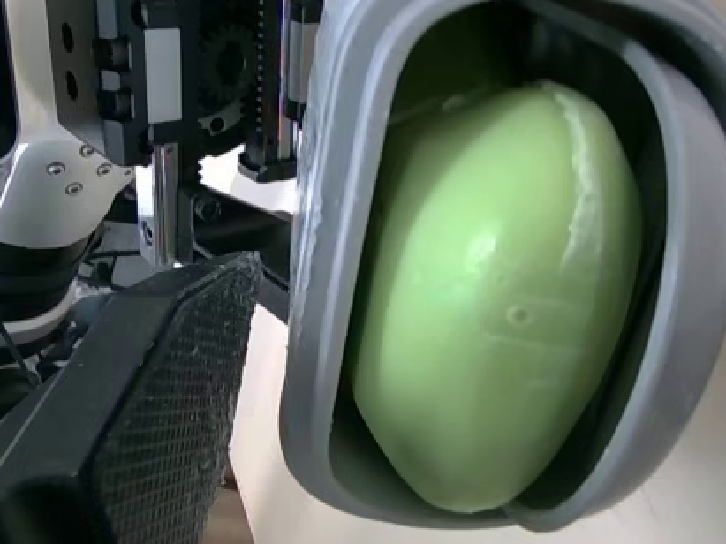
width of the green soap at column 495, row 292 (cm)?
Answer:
Roughly 2.8 centimetres.
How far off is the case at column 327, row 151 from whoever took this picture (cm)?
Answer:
Roughly 6.9 centimetres.
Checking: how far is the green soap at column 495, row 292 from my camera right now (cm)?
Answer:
Roughly 6.4 centimetres.
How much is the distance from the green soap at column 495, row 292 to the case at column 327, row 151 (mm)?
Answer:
Roughly 22 millimetres.
